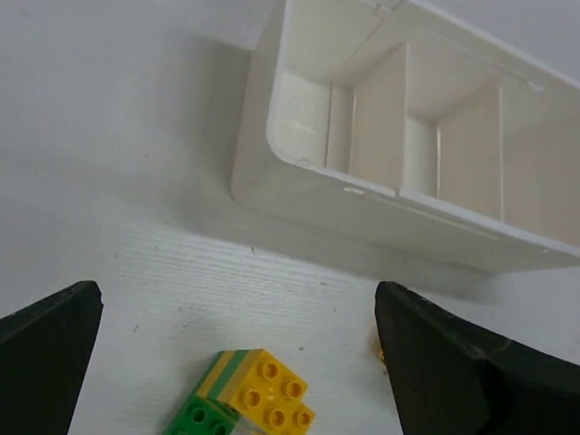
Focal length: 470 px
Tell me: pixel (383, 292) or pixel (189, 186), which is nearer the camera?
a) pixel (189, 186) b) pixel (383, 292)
b
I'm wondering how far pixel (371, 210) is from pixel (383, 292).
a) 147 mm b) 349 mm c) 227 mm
a
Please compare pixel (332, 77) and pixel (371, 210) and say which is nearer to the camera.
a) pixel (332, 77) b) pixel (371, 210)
b
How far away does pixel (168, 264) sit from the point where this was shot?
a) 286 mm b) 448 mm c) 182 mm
a
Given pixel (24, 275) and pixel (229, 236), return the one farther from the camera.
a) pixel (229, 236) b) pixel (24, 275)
a
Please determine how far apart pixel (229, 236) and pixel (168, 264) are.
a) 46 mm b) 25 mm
a
